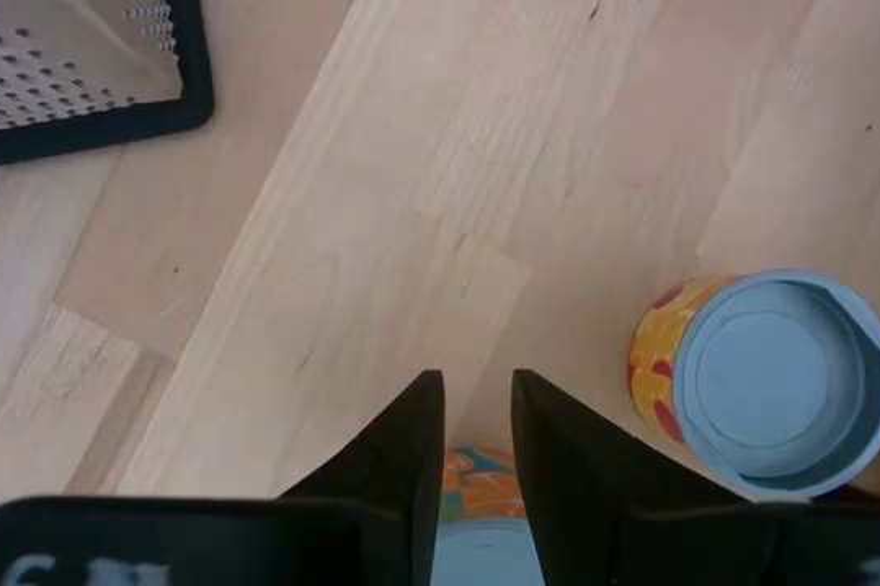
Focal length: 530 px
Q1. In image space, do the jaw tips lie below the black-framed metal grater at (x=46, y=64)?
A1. yes

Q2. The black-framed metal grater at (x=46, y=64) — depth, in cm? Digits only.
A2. 13

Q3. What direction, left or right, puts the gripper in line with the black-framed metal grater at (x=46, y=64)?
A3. left

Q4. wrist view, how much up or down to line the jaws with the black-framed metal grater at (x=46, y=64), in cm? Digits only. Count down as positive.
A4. -7

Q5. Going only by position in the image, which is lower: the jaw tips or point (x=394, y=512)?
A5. point (x=394, y=512)

